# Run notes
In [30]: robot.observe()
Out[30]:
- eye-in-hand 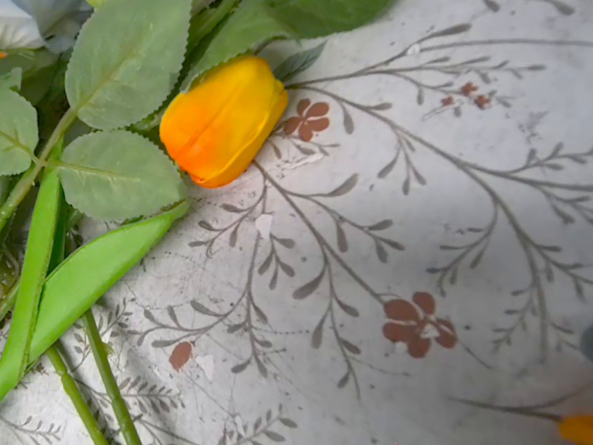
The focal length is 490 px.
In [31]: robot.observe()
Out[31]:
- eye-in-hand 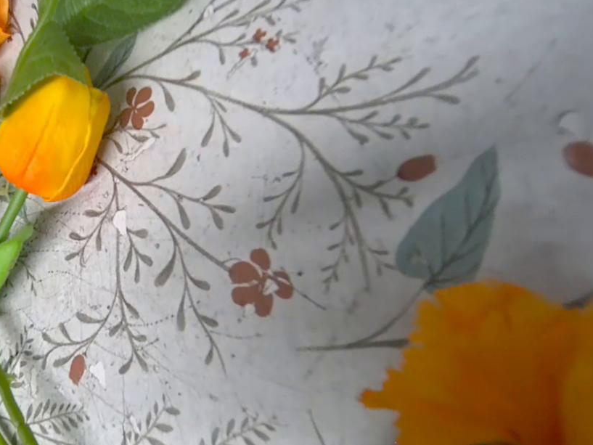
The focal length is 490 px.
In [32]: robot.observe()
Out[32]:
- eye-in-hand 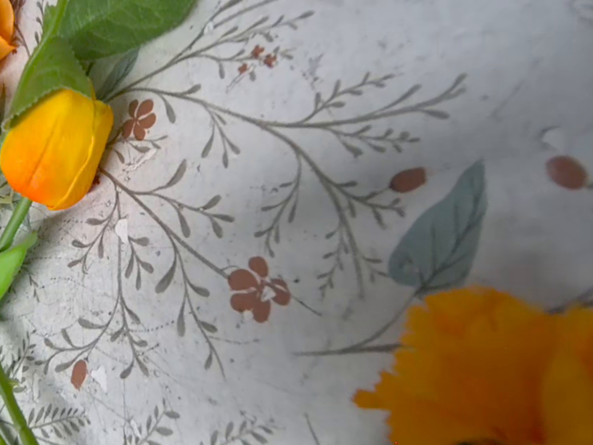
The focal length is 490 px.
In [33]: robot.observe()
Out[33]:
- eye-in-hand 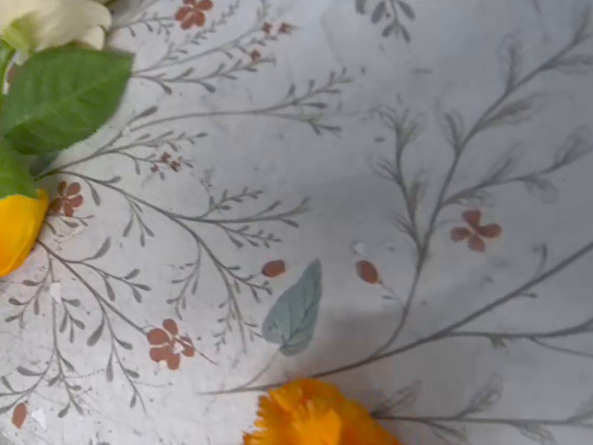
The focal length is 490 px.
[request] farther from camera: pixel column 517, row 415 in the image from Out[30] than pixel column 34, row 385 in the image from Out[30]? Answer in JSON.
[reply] {"value": false}
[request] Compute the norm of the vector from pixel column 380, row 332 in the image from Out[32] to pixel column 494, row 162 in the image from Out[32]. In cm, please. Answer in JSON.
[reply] {"value_cm": 4.7}
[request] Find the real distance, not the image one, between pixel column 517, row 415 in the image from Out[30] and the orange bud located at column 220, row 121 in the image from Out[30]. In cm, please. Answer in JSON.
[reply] {"value_cm": 11.7}
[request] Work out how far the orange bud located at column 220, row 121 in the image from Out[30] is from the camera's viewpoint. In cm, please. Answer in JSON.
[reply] {"value_cm": 16.8}
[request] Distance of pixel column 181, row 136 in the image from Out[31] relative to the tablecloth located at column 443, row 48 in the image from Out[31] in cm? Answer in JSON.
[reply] {"value_cm": 7.8}
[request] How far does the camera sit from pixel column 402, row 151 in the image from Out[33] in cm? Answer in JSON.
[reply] {"value_cm": 18.7}
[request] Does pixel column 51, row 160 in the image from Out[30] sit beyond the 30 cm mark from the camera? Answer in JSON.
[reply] {"value": false}
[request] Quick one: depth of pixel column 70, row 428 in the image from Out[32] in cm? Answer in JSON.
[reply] {"value_cm": 17.1}
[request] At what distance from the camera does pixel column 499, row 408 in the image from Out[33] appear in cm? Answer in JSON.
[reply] {"value_cm": 17.5}
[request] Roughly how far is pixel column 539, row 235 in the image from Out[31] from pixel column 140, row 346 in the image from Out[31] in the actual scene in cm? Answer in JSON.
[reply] {"value_cm": 11.4}
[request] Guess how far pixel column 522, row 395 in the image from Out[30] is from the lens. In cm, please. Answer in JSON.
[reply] {"value_cm": 15.7}
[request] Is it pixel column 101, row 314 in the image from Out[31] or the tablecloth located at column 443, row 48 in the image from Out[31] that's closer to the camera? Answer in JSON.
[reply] {"value": "tablecloth located at column 443, row 48 in the image from Out[31]"}
